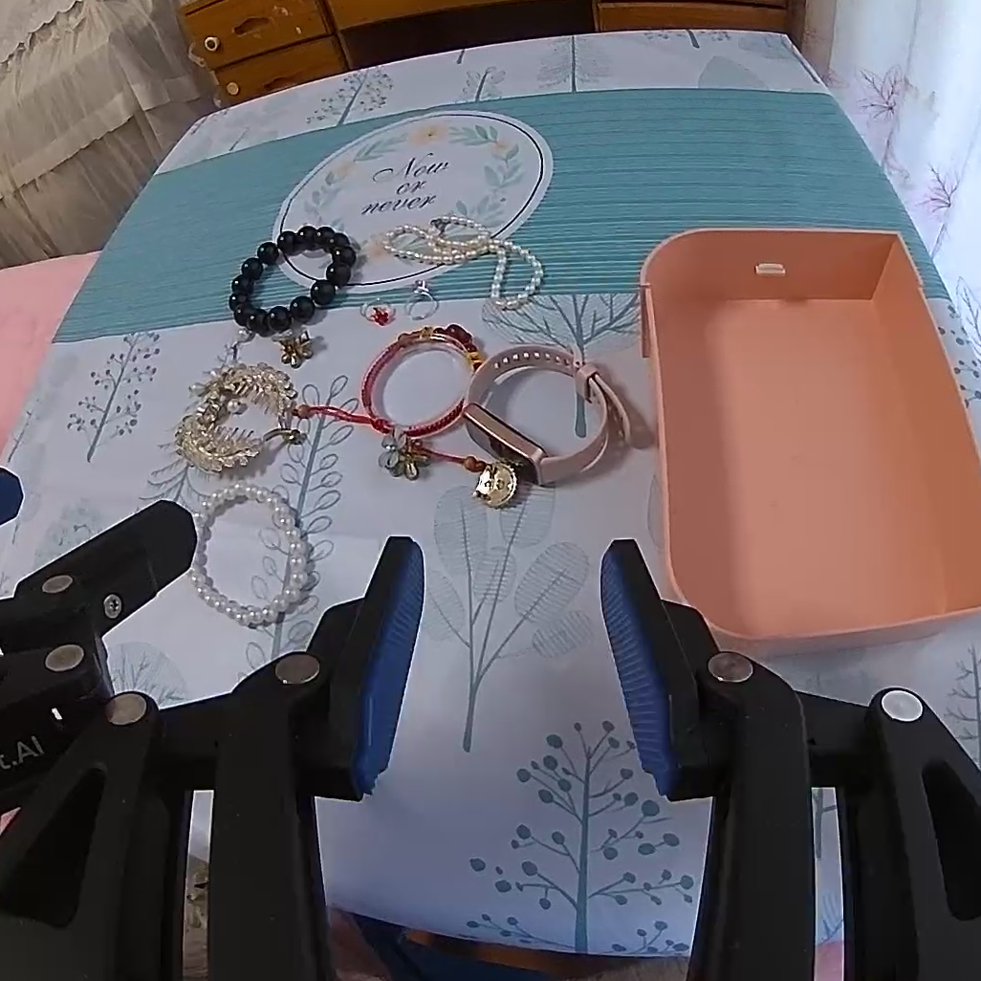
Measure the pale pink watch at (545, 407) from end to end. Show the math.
Physical size ≈ 5.9 cm
Edge pixels: (496, 452), (593, 364)
Apparent size = √((593 − 496)² + (452 − 364)²) = 131 px
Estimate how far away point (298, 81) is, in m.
1.048
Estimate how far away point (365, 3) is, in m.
0.884
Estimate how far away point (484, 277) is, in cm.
32.5
